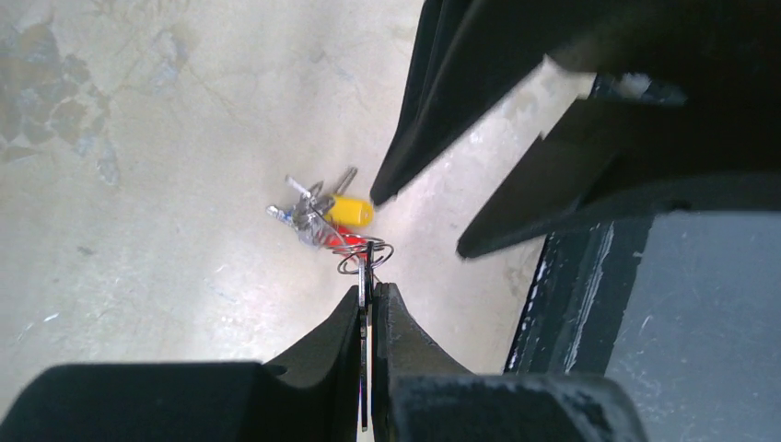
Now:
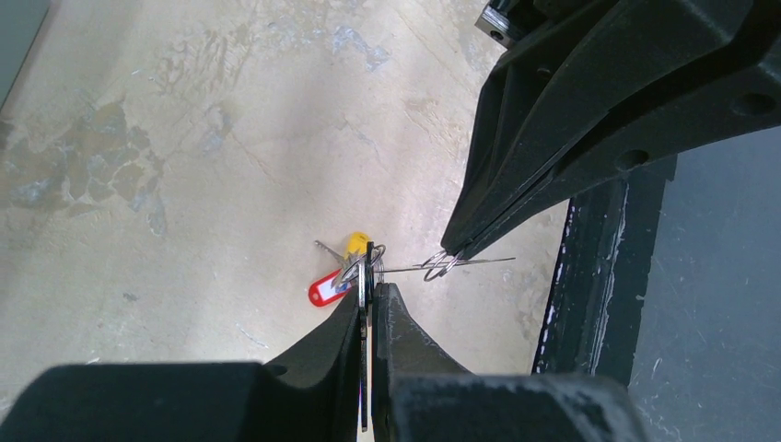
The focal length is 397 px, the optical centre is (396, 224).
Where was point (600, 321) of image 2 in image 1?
[592, 278]
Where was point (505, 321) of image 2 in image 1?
[493, 277]
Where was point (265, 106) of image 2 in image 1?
[226, 32]
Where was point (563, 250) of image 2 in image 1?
hidden
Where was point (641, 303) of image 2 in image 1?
[638, 260]
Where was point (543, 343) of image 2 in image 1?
[532, 299]
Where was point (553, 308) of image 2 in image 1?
[544, 264]
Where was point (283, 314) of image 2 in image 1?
[254, 269]
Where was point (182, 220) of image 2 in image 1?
[137, 167]
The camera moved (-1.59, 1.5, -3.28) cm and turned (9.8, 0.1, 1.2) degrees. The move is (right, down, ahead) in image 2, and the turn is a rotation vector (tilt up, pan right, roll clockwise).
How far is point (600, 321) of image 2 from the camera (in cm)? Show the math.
Match in image 1: (592, 278)
Lens distortion: small
Without the rotation = (592, 278) rotated by (-9.8, -0.1, -1.2) degrees = (600, 345)
Shift in y = 345 - 321 = 24 px
Pixels from centre = 345 - 224 = 121 px
Depth = (focal length * move down - pixels from centre * move ahead) / shift = (397 * 1.5 - 121 * (-3.28)) / 24 = (595.5 - (-396.88)) / 24 = 992.38 / 24 = 41.3 cm
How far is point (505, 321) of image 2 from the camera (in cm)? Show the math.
Match in image 1: (493, 277)
Lens distortion: small
Without the rotation = (493, 277) rotated by (-9.8, -0.1, -1.2) degrees = (498, 346)
Shift in y = 346 - 321 = 25 px
Pixels from centre = 346 - 224 = 122 px
Depth = (focal length * move down - pixels from centre * move ahead) / shift = (397 * 1.5 - 122 * (-3.28)) / 25 = (595.5 - (-400.16)) / 25 = 995.66 / 25 = 39.8 cm
